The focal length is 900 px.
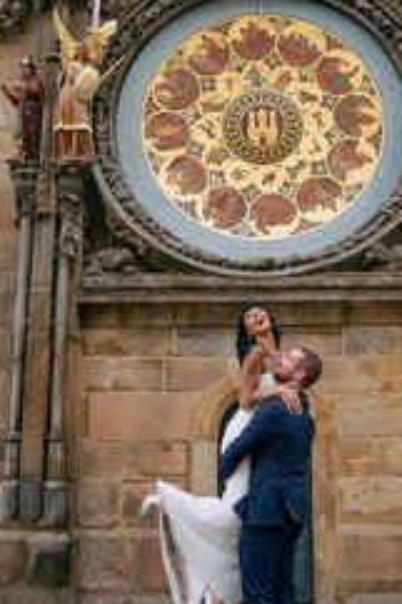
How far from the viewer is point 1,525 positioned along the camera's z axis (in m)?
7.73

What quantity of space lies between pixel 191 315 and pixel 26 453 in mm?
1789

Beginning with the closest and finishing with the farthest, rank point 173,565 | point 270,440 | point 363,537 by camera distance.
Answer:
point 270,440
point 173,565
point 363,537

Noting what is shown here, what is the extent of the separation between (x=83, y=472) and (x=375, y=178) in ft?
12.3

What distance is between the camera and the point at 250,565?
15.5 feet

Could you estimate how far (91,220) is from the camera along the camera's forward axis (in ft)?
28.0

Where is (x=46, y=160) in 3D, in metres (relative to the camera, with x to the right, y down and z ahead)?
(-1.41, -1.30, 8.20)

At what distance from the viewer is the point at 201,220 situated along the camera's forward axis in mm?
8485

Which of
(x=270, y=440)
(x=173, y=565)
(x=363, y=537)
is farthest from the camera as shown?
(x=363, y=537)

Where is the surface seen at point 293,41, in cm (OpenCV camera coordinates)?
(92, -262, 873)

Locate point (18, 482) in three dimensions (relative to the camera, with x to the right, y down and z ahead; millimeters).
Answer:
(-1474, 1439, 7770)

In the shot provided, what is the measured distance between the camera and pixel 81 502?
8.17 metres

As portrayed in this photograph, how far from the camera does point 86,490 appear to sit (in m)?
8.19

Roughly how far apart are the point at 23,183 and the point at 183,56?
208 centimetres

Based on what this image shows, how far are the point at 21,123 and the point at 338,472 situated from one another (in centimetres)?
418

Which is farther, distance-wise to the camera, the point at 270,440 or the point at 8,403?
the point at 8,403

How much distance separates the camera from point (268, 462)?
4.77m

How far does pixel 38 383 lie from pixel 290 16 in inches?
169

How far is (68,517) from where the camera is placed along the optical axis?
7811mm

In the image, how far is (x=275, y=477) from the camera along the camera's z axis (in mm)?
4729

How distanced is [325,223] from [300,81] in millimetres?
1485
